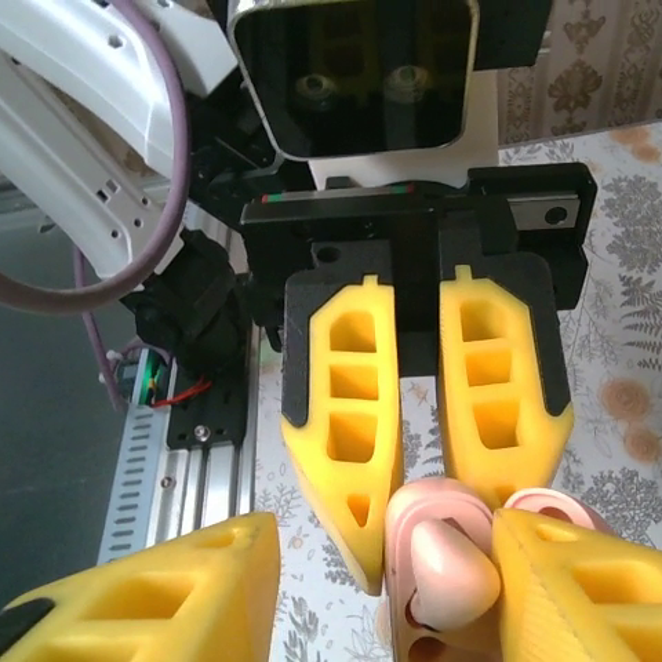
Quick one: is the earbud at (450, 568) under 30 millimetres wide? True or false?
true
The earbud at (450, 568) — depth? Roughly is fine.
The earbud at (450, 568) sits about 0.09 metres away.
